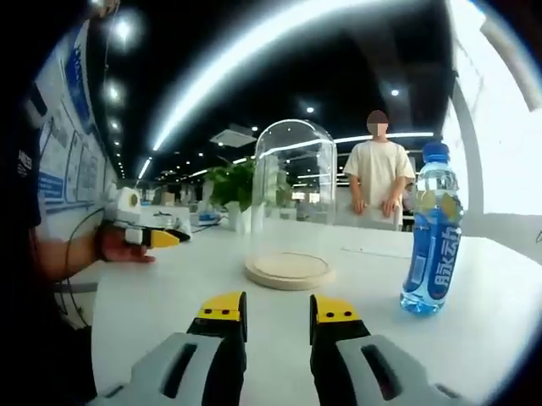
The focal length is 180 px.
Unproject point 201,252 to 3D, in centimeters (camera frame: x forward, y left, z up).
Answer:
(40.4, 19.1, -11.0)

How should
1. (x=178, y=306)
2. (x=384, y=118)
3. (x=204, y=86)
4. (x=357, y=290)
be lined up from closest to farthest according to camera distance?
(x=178, y=306) < (x=357, y=290) < (x=384, y=118) < (x=204, y=86)

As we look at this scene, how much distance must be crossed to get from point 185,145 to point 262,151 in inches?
204.36

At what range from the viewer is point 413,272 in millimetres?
160

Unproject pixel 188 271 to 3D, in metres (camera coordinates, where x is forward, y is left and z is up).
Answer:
(0.277, 0.162, -0.113)

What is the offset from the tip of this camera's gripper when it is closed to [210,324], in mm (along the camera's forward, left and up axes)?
(-63, 43, 2)

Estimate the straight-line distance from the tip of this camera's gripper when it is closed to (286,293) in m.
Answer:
0.122

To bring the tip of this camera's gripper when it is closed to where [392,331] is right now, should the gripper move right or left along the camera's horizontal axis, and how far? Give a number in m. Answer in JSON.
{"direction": "right", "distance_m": 0.103}

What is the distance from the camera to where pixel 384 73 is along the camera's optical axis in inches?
69.04

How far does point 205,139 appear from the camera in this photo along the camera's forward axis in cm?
421.8

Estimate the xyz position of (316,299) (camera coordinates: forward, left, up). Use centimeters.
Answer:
(9.3, -2.2, -5.3)

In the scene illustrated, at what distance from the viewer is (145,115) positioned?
2591 millimetres

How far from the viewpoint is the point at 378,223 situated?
1.082 metres

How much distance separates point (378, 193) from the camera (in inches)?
45.79

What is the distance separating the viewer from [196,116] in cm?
316.5

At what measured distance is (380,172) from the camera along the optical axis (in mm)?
1153

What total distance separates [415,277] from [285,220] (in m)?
0.218

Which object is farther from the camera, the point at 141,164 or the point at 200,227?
the point at 141,164

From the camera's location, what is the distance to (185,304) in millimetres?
172

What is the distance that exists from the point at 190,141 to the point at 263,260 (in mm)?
4960

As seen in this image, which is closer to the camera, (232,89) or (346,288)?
(346,288)

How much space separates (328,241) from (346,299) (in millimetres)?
424

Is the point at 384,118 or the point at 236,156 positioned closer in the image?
the point at 384,118

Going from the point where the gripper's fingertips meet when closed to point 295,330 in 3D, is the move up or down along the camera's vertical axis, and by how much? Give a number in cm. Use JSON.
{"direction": "down", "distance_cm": 6.6}

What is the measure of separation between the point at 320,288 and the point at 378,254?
0.932ft

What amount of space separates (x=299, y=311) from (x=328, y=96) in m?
3.319

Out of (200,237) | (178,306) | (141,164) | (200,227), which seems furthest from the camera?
(141,164)
